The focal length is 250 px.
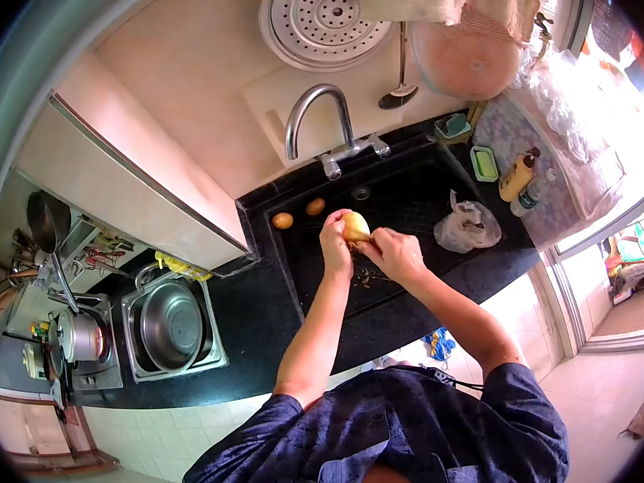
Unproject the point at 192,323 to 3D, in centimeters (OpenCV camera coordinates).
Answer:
(-49.6, 31.4, 82.0)

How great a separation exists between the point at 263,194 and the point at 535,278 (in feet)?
5.173

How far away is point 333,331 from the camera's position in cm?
42.5

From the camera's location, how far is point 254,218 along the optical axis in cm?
79.3

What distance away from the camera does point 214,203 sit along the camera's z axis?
1.845 ft

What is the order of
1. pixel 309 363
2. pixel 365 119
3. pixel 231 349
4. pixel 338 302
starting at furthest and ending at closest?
pixel 231 349 → pixel 365 119 → pixel 338 302 → pixel 309 363

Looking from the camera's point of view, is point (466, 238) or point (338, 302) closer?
point (338, 302)

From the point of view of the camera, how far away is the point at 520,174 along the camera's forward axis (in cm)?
53.0

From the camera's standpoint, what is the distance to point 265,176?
69.6 centimetres

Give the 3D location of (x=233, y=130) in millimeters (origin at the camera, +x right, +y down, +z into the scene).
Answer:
(-202, -255, 503)

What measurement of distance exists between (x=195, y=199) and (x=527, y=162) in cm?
87.1

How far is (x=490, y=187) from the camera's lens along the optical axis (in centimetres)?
68.4

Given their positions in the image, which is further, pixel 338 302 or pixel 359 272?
pixel 359 272

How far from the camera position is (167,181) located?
37.3 centimetres

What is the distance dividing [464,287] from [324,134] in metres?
0.551

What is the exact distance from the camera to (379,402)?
311mm

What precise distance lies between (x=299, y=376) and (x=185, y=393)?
0.578 metres

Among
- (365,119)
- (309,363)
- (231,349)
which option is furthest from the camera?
(231,349)

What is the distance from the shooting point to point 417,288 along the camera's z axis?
1.343ft

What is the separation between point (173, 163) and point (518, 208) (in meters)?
0.932

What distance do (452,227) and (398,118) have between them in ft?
1.144

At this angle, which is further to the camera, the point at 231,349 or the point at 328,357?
the point at 231,349

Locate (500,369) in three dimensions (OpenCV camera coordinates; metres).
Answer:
(0.262, 0.188, 0.255)
